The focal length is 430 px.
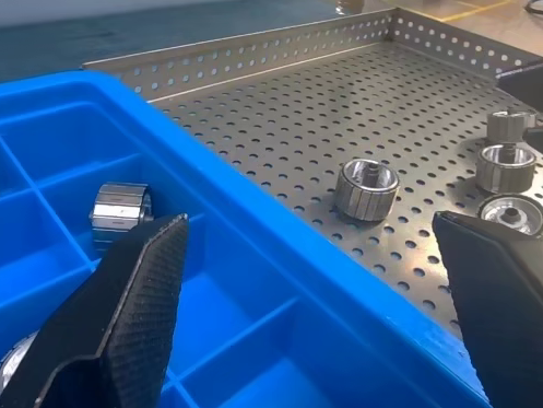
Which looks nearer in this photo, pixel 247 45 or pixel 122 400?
pixel 122 400

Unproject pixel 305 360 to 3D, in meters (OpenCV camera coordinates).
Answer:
(0.013, 0.059, 0.162)

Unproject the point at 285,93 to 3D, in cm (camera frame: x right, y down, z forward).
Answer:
(1.4, -10.6, 41.0)

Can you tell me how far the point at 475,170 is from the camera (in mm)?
326

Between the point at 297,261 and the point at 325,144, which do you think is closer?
the point at 297,261

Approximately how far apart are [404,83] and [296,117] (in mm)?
156

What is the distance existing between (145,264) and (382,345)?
0.082m

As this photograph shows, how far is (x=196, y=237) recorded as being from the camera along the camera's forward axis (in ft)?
0.603

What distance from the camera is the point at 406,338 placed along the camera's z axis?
123 mm

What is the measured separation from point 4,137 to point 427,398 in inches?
8.37

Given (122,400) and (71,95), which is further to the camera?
(71,95)

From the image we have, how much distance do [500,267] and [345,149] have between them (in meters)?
0.267

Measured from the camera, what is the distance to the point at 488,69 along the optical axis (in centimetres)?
46.8

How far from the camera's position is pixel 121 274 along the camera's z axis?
7.3cm

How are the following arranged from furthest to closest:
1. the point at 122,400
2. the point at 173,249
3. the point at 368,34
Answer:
the point at 368,34 > the point at 173,249 > the point at 122,400

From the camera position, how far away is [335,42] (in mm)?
502

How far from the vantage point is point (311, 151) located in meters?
0.328

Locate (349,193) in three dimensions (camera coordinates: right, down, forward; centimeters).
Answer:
(4.6, -0.7, 25.6)

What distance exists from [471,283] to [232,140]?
0.860 ft

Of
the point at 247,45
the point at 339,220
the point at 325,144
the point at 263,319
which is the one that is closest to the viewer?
the point at 263,319

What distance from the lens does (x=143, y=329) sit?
74 mm

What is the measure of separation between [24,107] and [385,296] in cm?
19.1

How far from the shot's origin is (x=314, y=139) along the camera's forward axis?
1.131 ft
